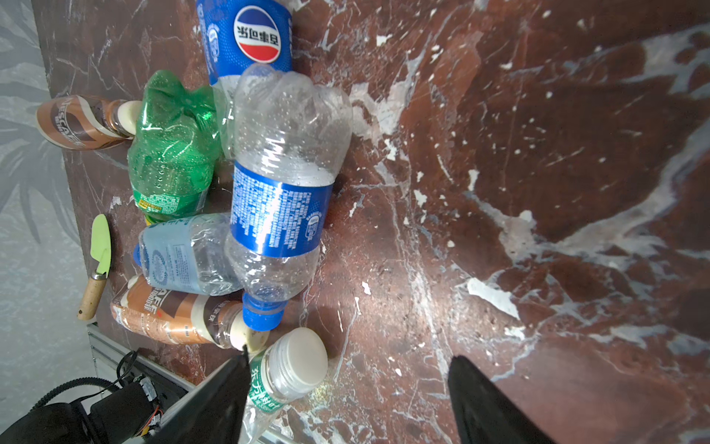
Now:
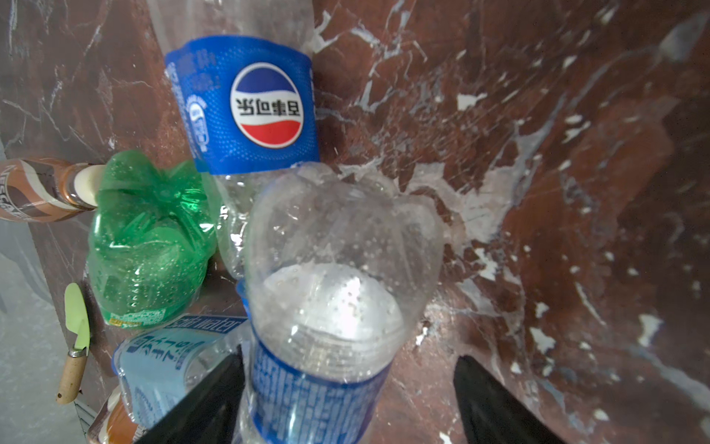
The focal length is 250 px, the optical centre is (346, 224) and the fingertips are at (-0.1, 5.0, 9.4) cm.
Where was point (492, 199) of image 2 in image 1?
[394, 104]
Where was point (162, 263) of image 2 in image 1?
[182, 147]
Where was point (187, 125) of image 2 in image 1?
[206, 46]
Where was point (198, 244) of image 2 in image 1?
[207, 141]
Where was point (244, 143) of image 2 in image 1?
[240, 55]
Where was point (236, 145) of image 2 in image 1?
[235, 56]
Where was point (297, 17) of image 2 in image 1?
out of view
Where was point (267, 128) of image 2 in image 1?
[256, 48]
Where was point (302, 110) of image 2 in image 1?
[280, 42]
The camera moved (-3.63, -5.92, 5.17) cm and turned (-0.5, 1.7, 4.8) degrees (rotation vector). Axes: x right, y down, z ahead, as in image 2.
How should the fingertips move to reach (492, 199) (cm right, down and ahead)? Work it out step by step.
In image 1: (394, 104)
Lens distortion: small
With the camera's turn undone = (394, 104) rotated by (0.5, -1.7, -4.8) degrees = (376, 99)
Disparity in x = 376 - 492 = -116 px
Pixels from centre = 376 - 346 = 30 px
Depth = (focal length * move right - pixels from centre * move ahead) / disparity = (250 * (-3.63) - 30 * 5.17) / (-116) = (-907.5 - 155.1) / (-116) = -1062.6 / (-116) = 9.2 cm
Right of the camera = (x - centre x) * depth / focal length = (492 - 346) * 9.2 / 250 = 5.4 cm
Down from the camera = (y - centre y) * depth / focal length = (199 - 224) * 9.2 / 250 = -0.9 cm
Offset = (right, down, depth) - fingertips = (5.4, -0.9, 9.2) - (-0.1, 5.0, 9.4) = (5.5, -5.9, -0.2) cm
Would closing now pinch that exact spot? no
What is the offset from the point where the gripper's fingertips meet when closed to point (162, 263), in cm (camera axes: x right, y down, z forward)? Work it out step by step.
In image 1: (182, 147)
Lens distortion: small, but non-square pixels can throw off triangulation
Estimated depth: about 11.9 cm
Right of the camera: about -8.7 cm
Down from the camera: about 1.7 cm
Offset = (right, down, depth) - fingertips = (-8.7, 1.7, 11.9) - (-0.1, 5.0, 9.4) = (-8.6, -3.3, 2.5) cm
Would closing now pinch that exact spot? no
